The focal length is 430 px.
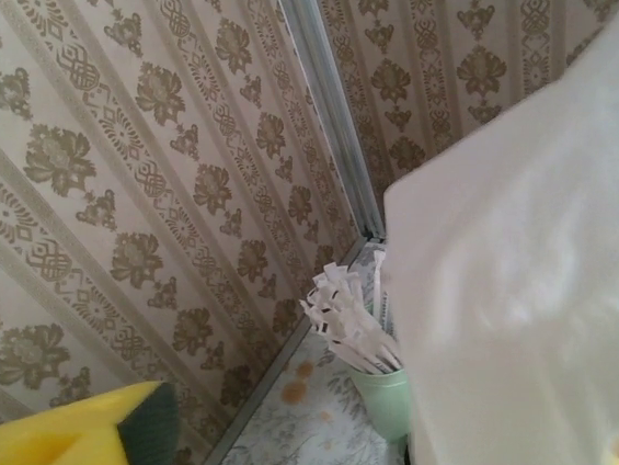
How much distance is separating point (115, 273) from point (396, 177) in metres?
0.52

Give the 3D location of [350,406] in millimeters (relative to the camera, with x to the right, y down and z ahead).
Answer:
(57, 243, 588)

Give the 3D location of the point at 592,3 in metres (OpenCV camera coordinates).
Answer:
(0.323, -0.261, 0.480)

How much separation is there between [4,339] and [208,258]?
248 mm

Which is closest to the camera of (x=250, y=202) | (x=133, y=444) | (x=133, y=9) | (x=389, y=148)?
(x=133, y=444)

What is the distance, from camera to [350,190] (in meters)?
0.85

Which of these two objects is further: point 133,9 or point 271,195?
point 271,195

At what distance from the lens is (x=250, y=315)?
67.0cm

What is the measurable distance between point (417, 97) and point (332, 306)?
1.331ft

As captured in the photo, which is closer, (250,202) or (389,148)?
(250,202)

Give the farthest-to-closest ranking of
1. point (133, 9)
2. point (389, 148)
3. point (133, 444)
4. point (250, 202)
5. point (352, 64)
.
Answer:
point (389, 148) > point (352, 64) > point (250, 202) > point (133, 9) > point (133, 444)

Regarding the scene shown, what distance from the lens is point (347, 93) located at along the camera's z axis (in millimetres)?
740

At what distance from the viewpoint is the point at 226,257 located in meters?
0.62

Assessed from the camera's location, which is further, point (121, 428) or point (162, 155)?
point (162, 155)

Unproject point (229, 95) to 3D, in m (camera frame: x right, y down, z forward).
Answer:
(-0.109, -0.187, 0.593)

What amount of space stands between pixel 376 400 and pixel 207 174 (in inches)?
13.99

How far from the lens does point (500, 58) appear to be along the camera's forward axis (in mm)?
569

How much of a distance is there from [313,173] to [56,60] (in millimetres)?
434

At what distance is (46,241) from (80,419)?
0.42 m

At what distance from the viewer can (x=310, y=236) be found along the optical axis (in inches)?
30.59

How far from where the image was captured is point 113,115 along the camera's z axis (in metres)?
0.47

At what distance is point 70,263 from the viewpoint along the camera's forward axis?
448 mm

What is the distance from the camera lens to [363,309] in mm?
433
